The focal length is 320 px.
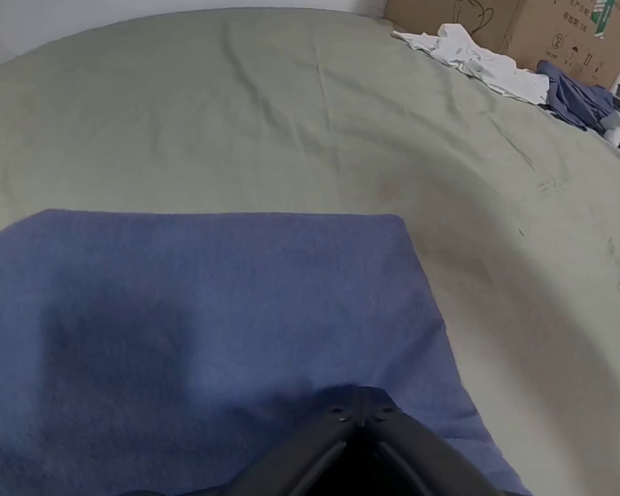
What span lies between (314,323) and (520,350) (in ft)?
0.37

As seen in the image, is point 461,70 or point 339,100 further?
point 461,70

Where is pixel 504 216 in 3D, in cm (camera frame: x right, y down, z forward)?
(15.1, -2.6, 21.8)

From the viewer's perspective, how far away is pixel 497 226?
20.9cm

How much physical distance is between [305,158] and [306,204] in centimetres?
5.2

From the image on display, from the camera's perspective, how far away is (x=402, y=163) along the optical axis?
246mm

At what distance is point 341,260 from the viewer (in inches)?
6.55

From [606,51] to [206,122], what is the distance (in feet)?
3.26

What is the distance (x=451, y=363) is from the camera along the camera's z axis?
13.5cm

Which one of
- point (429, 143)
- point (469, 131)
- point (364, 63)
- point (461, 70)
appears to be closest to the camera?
point (429, 143)

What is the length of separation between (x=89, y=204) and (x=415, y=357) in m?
0.22

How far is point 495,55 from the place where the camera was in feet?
1.62

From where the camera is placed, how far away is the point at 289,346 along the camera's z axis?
0.14 metres

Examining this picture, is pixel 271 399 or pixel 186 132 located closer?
pixel 271 399

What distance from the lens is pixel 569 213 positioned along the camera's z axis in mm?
236

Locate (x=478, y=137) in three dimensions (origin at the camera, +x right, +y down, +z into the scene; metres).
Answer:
(0.182, -0.125, 0.306)

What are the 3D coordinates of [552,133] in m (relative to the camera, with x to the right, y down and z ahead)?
(0.365, -0.184, 0.375)

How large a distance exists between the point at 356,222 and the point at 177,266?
102mm

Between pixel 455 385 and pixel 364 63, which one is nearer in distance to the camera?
pixel 455 385

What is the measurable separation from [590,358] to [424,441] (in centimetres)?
16.1

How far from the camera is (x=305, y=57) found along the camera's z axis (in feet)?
1.36

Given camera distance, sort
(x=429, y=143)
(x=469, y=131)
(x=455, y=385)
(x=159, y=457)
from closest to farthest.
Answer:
(x=159, y=457)
(x=455, y=385)
(x=429, y=143)
(x=469, y=131)

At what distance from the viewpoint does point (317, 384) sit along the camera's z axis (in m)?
0.13
